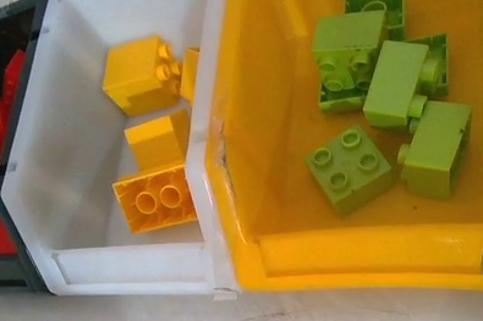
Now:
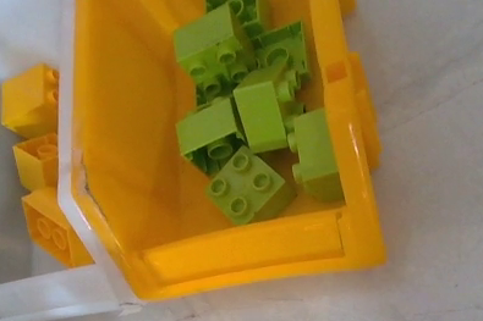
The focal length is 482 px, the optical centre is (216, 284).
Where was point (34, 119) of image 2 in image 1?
[137, 90]
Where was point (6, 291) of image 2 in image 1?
[91, 256]
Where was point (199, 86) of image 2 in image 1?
[325, 83]
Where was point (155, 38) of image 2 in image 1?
[285, 28]
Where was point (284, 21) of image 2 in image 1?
[422, 32]
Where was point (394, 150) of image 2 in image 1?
out of view
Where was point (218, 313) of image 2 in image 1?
[311, 315]
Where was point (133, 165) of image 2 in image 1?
[258, 148]
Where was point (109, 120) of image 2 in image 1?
[246, 97]
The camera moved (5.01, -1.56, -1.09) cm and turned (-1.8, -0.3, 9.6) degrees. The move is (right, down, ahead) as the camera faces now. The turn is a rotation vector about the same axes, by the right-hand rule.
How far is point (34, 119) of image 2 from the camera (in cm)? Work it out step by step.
In image 1: (137, 90)
Lens distortion: small
With the camera's turn undone = (137, 90) rotated by (1.8, 0.3, -9.6) degrees = (106, 88)
Shift in x = 106 − 34 = 72 px
Pixels from centre = 106 − 216 = -110 px
Depth = (focal length × move right − pixels from centre × move ahead) / shift = (482 × 5.01 − (-110) × (-1.09)) / 72 = (2414.82 − 119.9) / 72 = 2294.92 / 72 = 31.9 cm
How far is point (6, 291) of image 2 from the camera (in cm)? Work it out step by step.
In image 1: (91, 256)
Lens distortion: small
With the camera's turn undone = (91, 256) rotated by (1.8, 0.3, -9.6) degrees = (89, 262)
Shift in x = 89 − 6 = 83 px
Pixels from centre = 89 − 216 = -127 px
Depth = (focal length × move right − pixels from centre × move ahead) / shift = (482 × 5.01 − (-127) × (-1.09)) / 83 = (2414.82 − 138.43) / 83 = 2276.39 / 83 = 27.4 cm
